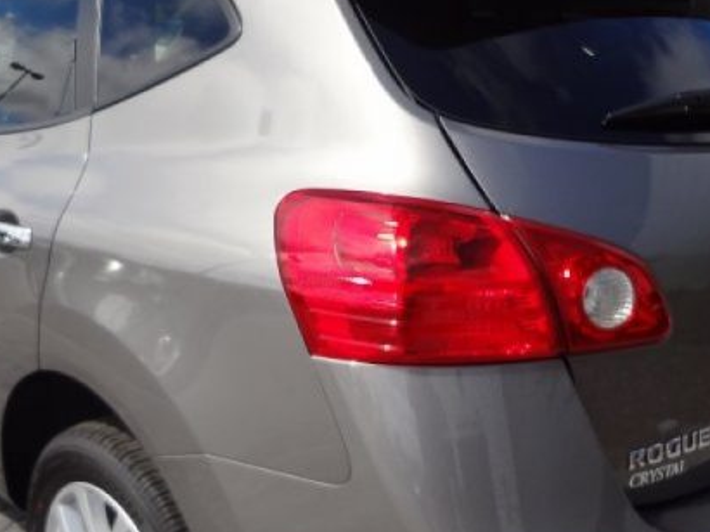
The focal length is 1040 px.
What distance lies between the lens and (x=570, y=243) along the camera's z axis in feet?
5.53

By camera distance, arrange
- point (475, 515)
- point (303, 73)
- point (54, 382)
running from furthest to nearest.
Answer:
1. point (54, 382)
2. point (303, 73)
3. point (475, 515)

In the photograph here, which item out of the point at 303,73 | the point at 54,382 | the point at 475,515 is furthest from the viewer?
the point at 54,382

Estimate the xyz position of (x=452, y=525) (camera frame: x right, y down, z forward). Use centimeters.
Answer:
(15, 40, 158)

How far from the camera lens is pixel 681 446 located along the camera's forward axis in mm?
1827

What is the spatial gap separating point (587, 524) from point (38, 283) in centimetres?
126

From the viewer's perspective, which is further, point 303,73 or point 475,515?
point 303,73

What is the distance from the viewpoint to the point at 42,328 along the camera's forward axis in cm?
222

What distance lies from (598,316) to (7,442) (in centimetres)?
157

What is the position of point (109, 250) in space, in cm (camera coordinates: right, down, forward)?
(-48, -3, 204)

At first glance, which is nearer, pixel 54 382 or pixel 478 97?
pixel 478 97

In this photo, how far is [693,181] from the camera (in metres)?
1.87

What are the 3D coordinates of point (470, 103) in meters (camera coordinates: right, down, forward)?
(0.19, -0.27, 1.79)

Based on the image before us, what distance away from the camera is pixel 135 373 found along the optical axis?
6.39 feet

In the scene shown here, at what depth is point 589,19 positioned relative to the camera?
6.89 feet

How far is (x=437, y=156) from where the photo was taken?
66.4 inches

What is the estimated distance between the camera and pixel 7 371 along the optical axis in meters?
2.41

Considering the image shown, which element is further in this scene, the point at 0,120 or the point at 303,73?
the point at 0,120

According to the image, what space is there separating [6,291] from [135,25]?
2.20 ft

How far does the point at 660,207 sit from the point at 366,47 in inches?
22.4

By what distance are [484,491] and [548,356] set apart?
0.78 ft

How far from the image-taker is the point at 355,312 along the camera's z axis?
1.65m

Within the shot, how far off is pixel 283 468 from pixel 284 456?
0.8 inches
